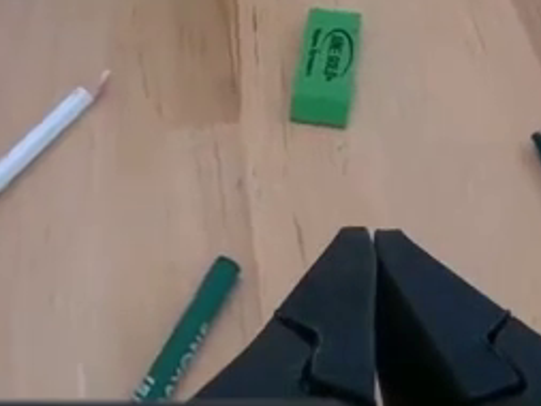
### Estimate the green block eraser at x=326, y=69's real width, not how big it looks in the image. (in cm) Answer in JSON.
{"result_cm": 1.9}

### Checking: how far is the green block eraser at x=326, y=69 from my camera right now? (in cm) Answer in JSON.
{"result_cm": 24.4}

